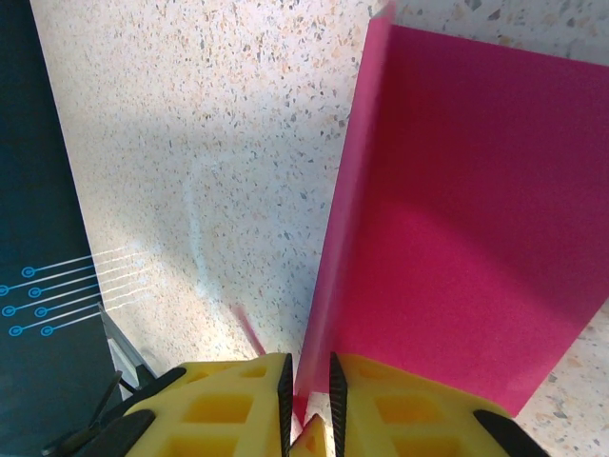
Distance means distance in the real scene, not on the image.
The distance of point (373, 122) from point (131, 274) is about forty-one centimetres.
The camera sees point (121, 89) at a depth of thirty-two centimetres.
The camera sees point (373, 122) at a depth of thirteen centimetres.
Point (12, 127) lies at roughly fifty-three centimetres from the camera.
The camera is separated from point (111, 159) by thirty-nine centimetres.
